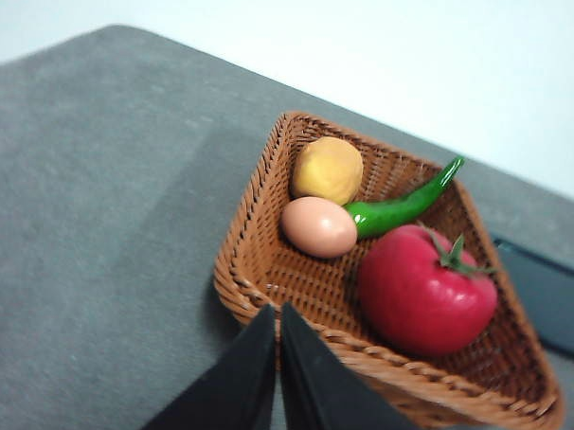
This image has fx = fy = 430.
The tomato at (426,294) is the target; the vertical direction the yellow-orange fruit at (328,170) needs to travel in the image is down.
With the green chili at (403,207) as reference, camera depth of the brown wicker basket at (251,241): closer.
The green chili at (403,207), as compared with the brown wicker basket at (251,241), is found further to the right in the image.
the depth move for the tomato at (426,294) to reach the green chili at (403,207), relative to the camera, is farther
